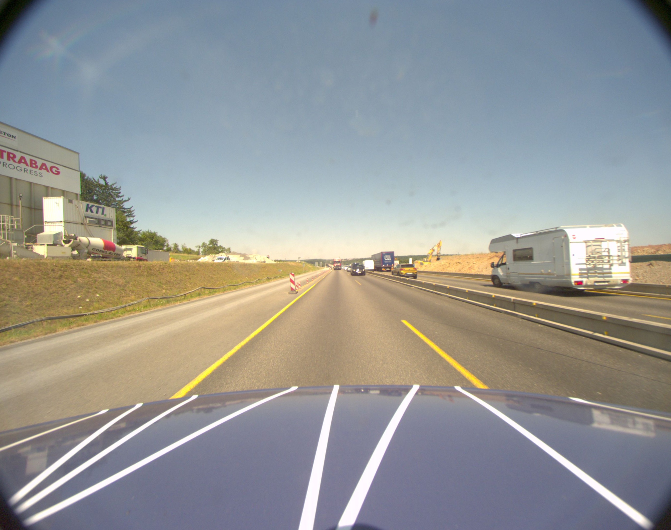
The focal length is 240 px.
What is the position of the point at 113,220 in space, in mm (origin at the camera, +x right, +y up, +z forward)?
(-31346, 6661, 33115)

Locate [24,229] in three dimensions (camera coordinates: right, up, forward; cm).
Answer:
(-3211, 387, 2420)

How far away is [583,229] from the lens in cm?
862

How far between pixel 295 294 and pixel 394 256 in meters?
34.8

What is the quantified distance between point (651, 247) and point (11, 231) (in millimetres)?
45554

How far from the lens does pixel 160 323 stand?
7.67 m

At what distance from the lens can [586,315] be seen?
272 inches

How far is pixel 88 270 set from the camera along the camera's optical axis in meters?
12.9

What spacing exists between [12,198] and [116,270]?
2636 centimetres

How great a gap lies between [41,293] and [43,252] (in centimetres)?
2150

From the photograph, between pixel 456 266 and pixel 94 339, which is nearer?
pixel 94 339

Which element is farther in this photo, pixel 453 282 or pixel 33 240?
pixel 33 240

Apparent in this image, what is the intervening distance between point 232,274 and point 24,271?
56.0ft

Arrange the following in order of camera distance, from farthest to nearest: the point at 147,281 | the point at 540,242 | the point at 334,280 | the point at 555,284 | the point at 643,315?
the point at 334,280 > the point at 147,281 > the point at 540,242 > the point at 555,284 > the point at 643,315

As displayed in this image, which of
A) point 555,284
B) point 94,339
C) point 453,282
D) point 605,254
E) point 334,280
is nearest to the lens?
point 94,339

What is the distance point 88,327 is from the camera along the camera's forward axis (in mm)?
7686

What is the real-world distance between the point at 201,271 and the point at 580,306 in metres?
25.7

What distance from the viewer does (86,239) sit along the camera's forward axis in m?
26.6

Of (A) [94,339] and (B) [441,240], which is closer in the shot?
(A) [94,339]

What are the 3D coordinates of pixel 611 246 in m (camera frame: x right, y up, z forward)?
(9.57, 0.73, 8.20)

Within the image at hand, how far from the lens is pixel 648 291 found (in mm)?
8251

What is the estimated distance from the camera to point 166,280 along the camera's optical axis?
56.2 ft

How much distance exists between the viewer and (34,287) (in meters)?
9.95
